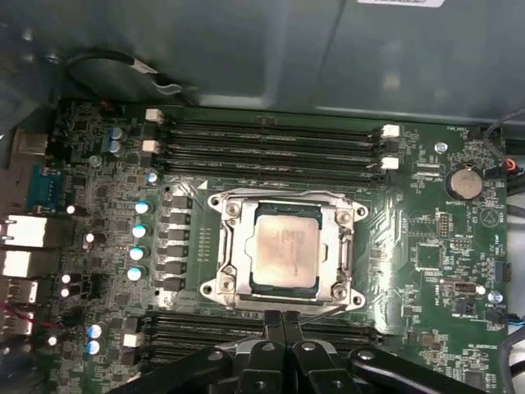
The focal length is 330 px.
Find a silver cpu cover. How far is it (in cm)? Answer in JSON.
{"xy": [298, 254], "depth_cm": 19.9}
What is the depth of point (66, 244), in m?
0.207
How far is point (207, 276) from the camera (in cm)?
20.5
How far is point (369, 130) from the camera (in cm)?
21.4
